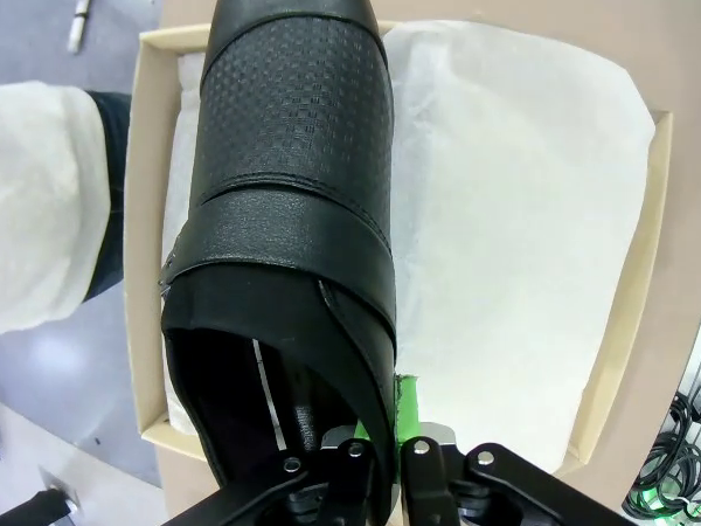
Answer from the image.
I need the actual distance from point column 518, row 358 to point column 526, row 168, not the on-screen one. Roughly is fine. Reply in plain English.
The segment joining point column 518, row 358 and point column 526, row 168 has a length of 11 cm.
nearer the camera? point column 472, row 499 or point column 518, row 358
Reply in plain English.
When point column 472, row 499 and point column 518, row 358 are compared by distance to the camera, the closer is point column 472, row 499.
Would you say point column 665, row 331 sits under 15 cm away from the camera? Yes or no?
No
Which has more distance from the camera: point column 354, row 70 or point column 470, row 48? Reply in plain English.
Depth comparison of point column 470, row 48 and point column 354, row 70: the farther is point column 470, row 48.
